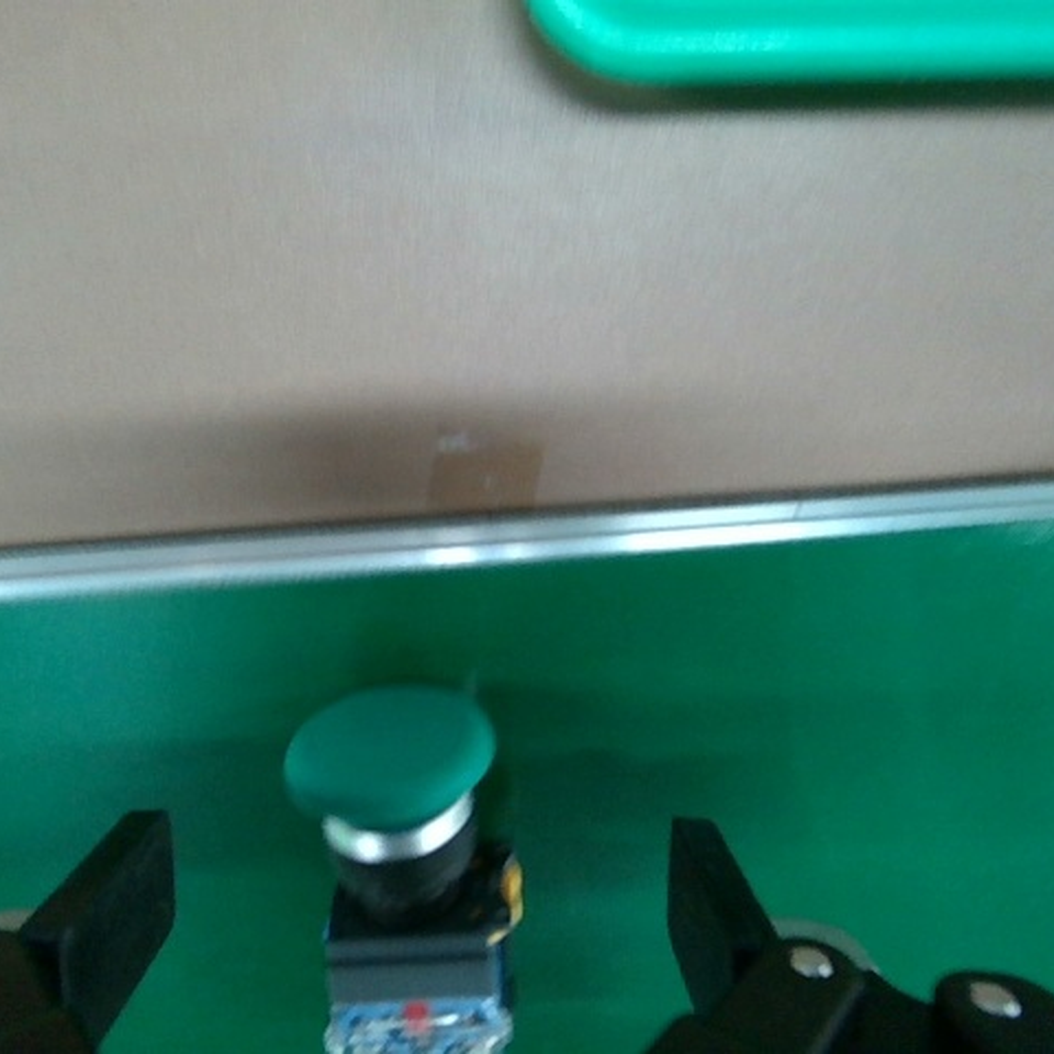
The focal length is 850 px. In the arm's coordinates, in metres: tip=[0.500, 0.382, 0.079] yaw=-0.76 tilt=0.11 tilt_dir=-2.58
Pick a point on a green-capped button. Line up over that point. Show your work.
Green-capped button: at (391, 776)
Going straight down, the gripper lands at: (428, 840)
Gap right in the picture ≈ -0.007 m
Gap up in the picture ≈ 0.011 m
Picture right, in the arm's axes = (cos(yaw), sin(yaw)) = (cos(-0.76), sin(-0.76)) = (0.725, -0.689)
Picture up, in the arm's axes = (-sin(yaw), cos(yaw)) = (0.689, 0.725)
Move = gap right × picture right + gap up × picture up = -0.007 × (0.725, -0.689) + 0.011 × (0.689, 0.725) = (0.003, 0.013) m
New position = tip + move = (0.500, 0.382) + (0.003, 0.013) = (0.503, 0.395) m
Length of the move = √(0.003² + 0.013²) = 0.013 m
Lined up to begin with (within 0.02 m)? 0.013 < 0.02, so yes
